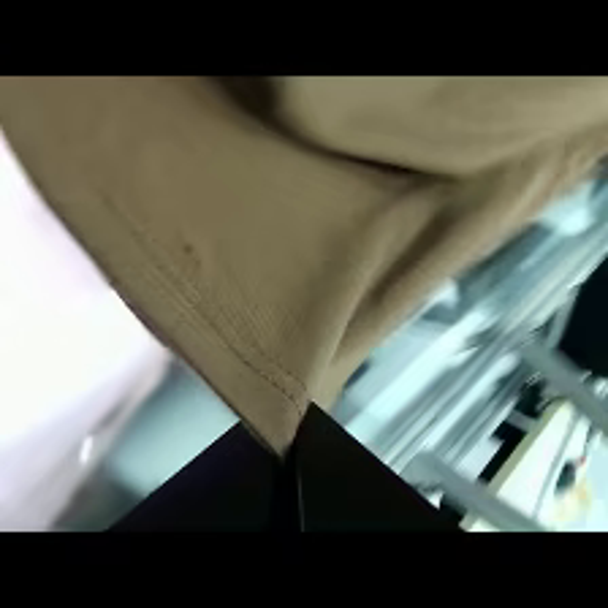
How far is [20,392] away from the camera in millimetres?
255

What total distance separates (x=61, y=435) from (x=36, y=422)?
0.018 m

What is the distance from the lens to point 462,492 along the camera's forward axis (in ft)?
1.824

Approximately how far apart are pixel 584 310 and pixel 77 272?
0.668 m

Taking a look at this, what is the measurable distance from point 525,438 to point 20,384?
82.7 centimetres

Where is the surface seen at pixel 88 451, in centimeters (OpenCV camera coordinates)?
(-9.1, 6.4, 30.3)

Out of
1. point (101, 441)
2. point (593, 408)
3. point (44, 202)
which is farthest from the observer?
point (593, 408)

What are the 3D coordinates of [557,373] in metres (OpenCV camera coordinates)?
(0.259, 0.055, 0.615)

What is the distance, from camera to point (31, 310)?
23.9 centimetres

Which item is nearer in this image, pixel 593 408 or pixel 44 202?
pixel 44 202

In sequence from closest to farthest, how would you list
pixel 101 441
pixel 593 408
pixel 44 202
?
1. pixel 44 202
2. pixel 101 441
3. pixel 593 408

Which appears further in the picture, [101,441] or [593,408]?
[593,408]

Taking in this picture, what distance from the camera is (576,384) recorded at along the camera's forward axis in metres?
0.606

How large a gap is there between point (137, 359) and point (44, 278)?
0.229ft

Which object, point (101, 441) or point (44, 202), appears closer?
point (44, 202)

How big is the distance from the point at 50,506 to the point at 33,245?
138 mm

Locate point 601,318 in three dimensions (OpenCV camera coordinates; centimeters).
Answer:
(36.4, 0.5, 74.7)

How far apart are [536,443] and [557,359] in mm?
361

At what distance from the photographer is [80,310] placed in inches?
10.05

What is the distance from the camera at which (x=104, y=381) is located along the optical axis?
28.6 centimetres

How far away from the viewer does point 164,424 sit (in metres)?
0.333

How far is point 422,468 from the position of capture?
0.572 metres

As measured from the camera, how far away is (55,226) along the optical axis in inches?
8.94
